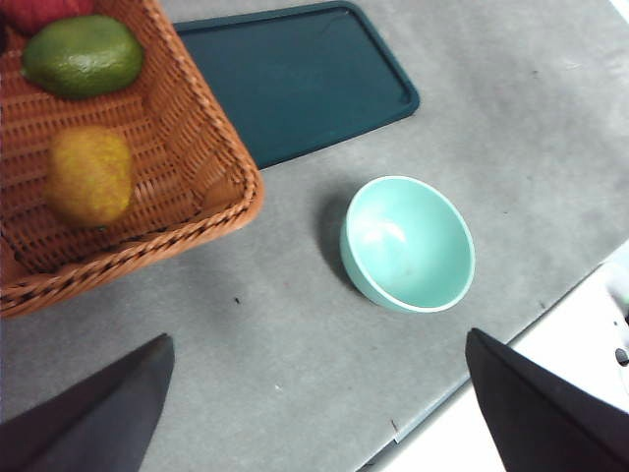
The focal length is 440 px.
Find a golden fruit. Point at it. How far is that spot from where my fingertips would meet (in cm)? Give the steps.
Where the fingertips would meet: pixel (325, 343), depth ≈ 12.3 cm
Golden fruit: pixel (89, 177), depth ≈ 28.5 cm
Ahead = object depth - fingertip depth = 28.5 - 12.3 = 16.2 cm
Right of the fingertips ≈ -14.8 cm
Down from the fingertips ≈ -6.7 cm
Straight-line distance = sqrt(ahead^2 + right^2 + down^2) = sqrt(16.2^2 + (-14.8)^2 + (-6.7)^2) = 22.9 cm
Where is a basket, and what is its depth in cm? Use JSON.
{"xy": [188, 147], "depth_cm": 35.0}
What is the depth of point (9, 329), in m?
0.285
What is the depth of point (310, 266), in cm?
38.3
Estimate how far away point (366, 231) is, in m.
0.422
